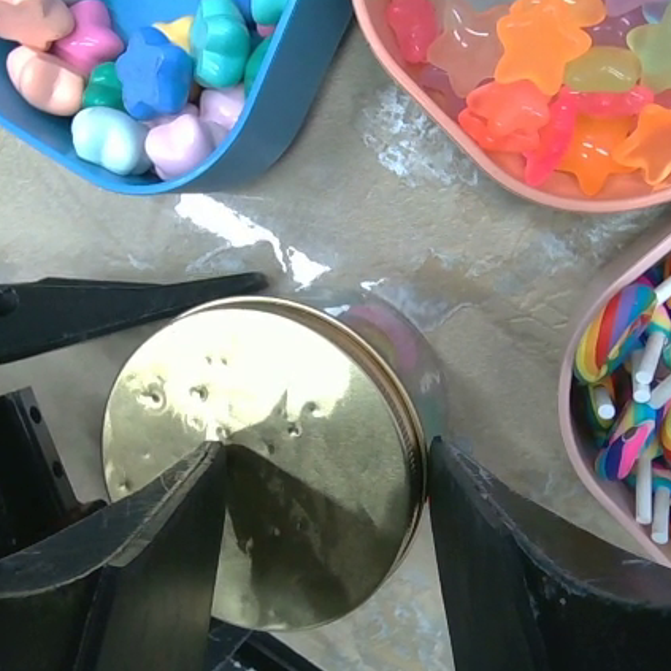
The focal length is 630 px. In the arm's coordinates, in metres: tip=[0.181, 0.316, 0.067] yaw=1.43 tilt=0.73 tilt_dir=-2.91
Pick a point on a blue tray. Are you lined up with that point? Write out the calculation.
Blue tray: at (308, 35)
Where the gripper would land if lowered vertically: (327, 454)
Gap right in the image ≈ -0.012 m
Gap up in the image ≈ 0.100 m
Image right, in the arm's axes = (cos(yaw), sin(yaw)) = (cos(1.43), sin(1.43)) = (0.140, 0.990)
Image up, in the arm's axes = (-sin(yaw), cos(yaw)) = (-0.990, 0.140)
Move = gap right * image right + gap up * image up = -0.012 * (0.140, 0.990) + 0.100 * (-0.990, 0.140) = (-0.101, 0.002) m
Target = tip + move = (0.181, 0.316) + (-0.101, 0.002) = (0.080, 0.318) m
Distance to move = sqrt((-0.101)^2 + 0.002^2) = 0.101 m
Lined up (within 0.02 m)? 0.101 >= 0.02, so no
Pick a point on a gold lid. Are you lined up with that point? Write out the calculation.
Gold lid: at (325, 500)
Where the gripper would land if lowered vertically: (327, 454)
Gap right in the image ≈ 0.002 m
Gap up in the image ≈ -0.008 m
Image right, in the arm's axes = (cos(yaw), sin(yaw)) = (cos(1.43), sin(1.43)) = (0.140, 0.990)
Image up, in the arm's axes = (-sin(yaw), cos(yaw)) = (-0.990, 0.140)
Move = gap right * image right + gap up * image up = 0.002 * (0.140, 0.990) + (-0.008) * (-0.990, 0.140) = (0.008, 0.001) m
Target = tip + move = (0.181, 0.316) + (0.008, 0.001) = (0.189, 0.317) m
Distance to move = sqrt(0.008^2 + 0.001^2) = 0.008 m
Lined up (within 0.02 m)? 0.008 < 0.02, so yes
